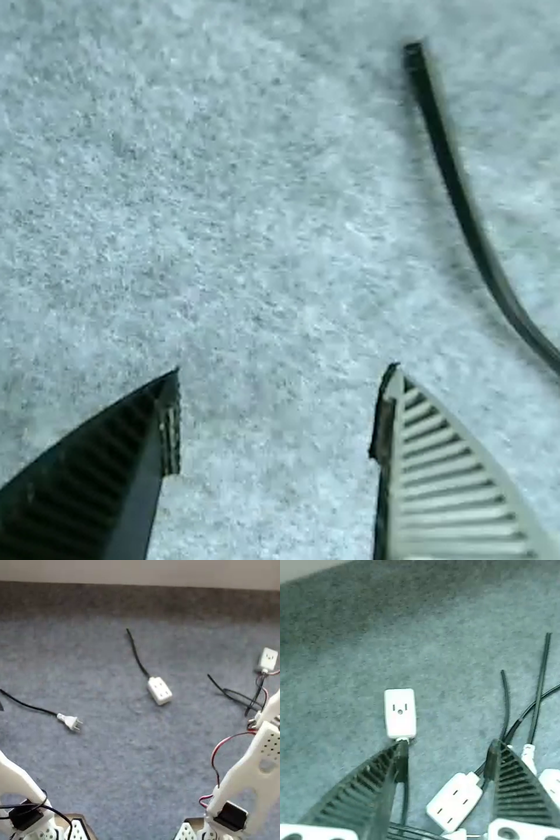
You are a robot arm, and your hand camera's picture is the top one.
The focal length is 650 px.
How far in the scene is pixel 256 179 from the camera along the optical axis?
0.455 feet

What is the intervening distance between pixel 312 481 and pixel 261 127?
0.348ft

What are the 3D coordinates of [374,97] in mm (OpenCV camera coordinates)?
(18, -36, 132)

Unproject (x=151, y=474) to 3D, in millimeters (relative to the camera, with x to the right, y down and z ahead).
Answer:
(-22, 33, 108)

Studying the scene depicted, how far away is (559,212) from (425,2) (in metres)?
0.057

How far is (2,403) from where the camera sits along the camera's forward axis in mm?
165

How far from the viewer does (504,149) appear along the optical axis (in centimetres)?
14.1

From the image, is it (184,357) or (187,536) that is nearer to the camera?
(184,357)

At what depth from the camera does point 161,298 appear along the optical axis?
0.500ft

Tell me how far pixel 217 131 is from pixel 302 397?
7.5cm

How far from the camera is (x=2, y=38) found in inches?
4.67

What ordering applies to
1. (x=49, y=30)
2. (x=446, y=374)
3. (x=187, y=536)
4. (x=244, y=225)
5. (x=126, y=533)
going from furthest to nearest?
(x=187, y=536) → (x=446, y=374) → (x=244, y=225) → (x=49, y=30) → (x=126, y=533)

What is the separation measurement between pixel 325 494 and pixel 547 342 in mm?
75

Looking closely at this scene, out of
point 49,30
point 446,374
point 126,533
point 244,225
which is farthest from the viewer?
point 446,374

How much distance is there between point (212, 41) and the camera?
0.123m

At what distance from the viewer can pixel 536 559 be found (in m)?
0.083

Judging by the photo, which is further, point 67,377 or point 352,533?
point 352,533

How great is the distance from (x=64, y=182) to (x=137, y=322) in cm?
3.9

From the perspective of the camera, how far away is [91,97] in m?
0.126

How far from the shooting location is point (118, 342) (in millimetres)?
158

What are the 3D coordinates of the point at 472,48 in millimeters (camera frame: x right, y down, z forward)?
(36, -44, 129)

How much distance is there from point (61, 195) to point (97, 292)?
25mm
